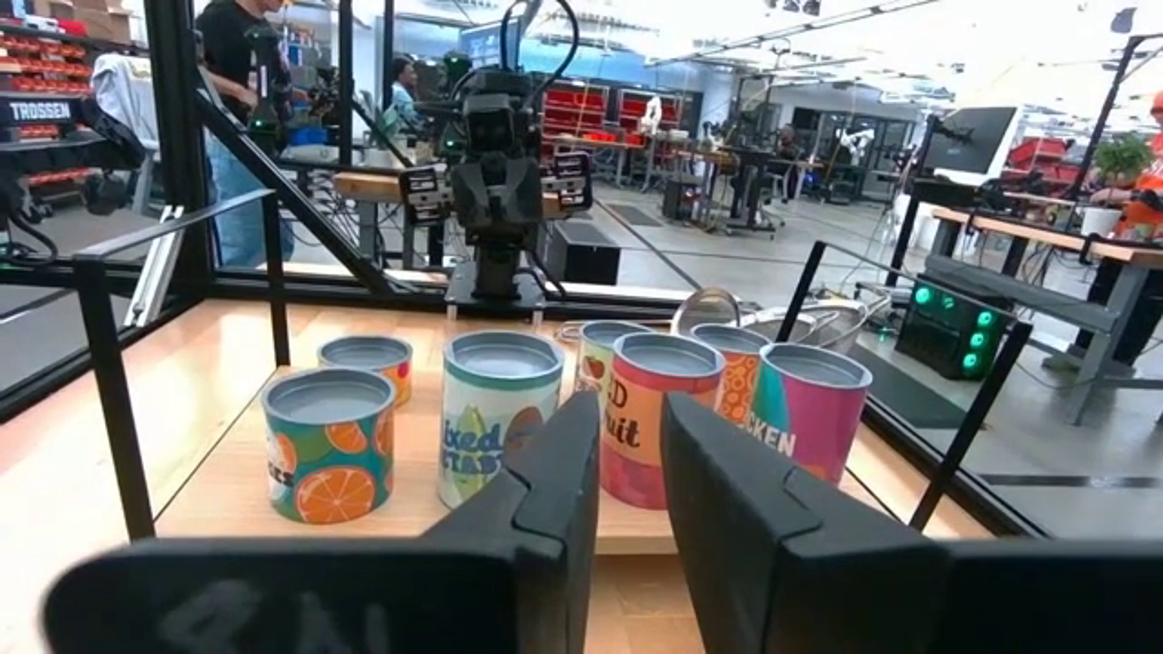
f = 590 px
Suppose you stand behind the camera facing the same way. Which shoulder, left or right, is the black bar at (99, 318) farther from?
=> Right
If the black bar were knocked straight sideways toward the farther of the photo's left and right edges, which edge would it head for, left or right?
=> Right
